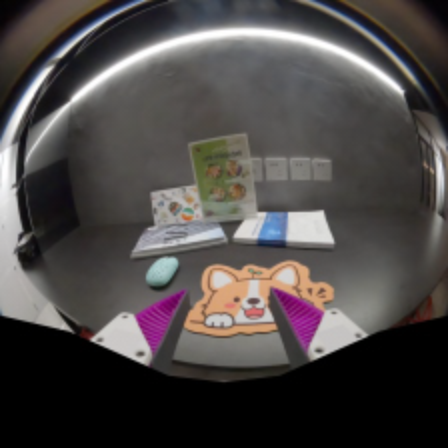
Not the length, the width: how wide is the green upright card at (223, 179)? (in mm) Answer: 196 mm wide.
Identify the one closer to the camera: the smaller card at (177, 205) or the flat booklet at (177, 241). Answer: The flat booklet sits closer.
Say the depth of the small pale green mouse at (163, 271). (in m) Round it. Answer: Depth: 0.37 m.
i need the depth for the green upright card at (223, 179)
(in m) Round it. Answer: 0.62 m, roughly.
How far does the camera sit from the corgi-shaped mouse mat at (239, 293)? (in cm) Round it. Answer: It's about 32 cm away.
